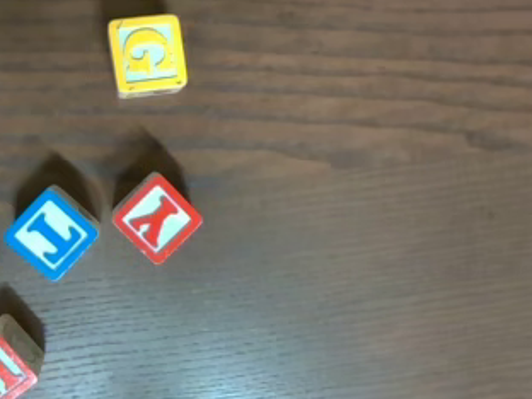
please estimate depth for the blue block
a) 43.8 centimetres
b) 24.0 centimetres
b

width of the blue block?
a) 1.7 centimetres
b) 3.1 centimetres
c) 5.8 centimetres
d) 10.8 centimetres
b

